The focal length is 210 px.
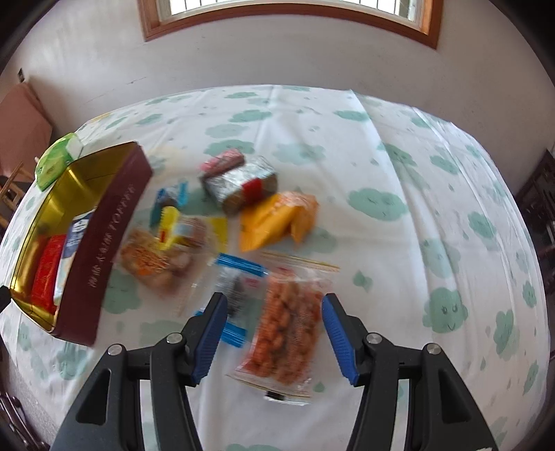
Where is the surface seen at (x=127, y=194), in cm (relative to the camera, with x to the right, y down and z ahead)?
(-16.1, -5.1, 19.3)

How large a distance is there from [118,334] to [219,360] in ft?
0.32

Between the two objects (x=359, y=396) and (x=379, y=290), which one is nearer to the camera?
(x=359, y=396)

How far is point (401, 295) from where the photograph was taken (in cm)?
15.3

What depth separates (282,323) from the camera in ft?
0.42

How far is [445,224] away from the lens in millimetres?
189

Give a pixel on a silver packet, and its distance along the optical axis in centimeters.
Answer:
(239, 184), 18.3 centimeters

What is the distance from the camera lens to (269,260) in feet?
0.57

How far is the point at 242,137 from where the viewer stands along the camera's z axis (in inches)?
10.66

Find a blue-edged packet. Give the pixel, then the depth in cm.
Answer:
(236, 281), 14.8 cm

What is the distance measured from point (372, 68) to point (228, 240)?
112.5 cm

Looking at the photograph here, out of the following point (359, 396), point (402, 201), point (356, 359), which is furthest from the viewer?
point (402, 201)

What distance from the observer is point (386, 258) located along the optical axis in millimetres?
171

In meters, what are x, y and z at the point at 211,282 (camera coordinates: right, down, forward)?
(-0.049, 0.034, 0.165)

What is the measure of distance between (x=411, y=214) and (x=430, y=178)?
9.5cm

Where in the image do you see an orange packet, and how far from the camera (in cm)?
(277,218), 15.2 cm

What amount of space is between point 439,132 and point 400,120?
10.8 cm

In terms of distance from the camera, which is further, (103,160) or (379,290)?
(103,160)

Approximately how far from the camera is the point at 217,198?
18.1 centimetres

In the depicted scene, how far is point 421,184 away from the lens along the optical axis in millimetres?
222
